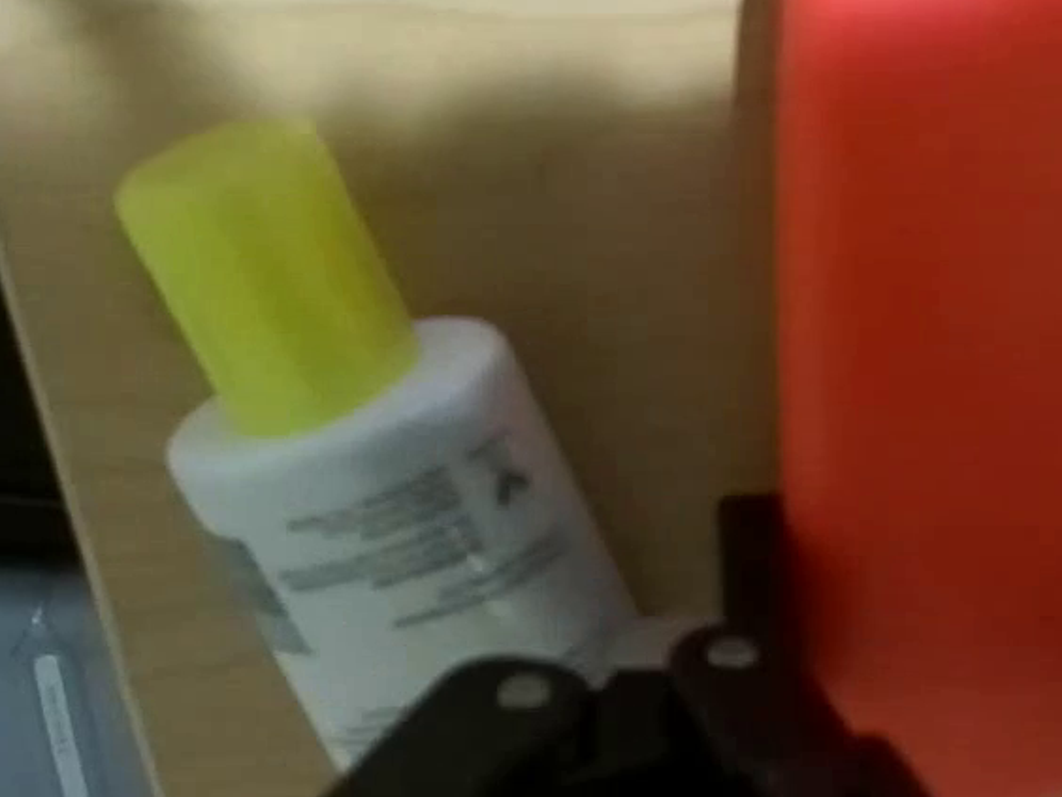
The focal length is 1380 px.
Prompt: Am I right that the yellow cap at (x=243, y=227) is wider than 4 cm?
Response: no

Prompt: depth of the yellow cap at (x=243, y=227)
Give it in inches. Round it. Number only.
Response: 5

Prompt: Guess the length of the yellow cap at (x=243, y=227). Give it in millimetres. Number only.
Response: 33

